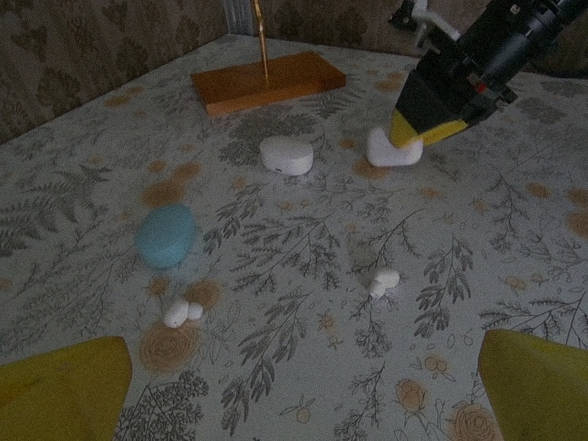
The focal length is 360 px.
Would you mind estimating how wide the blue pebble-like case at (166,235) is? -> For the blue pebble-like case at (166,235), the width is 58 mm.
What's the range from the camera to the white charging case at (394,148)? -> From where the picture was taken, the white charging case at (394,148) is about 366 mm away.
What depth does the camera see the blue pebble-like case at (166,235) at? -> The camera is separated from the blue pebble-like case at (166,235) by 289 mm.
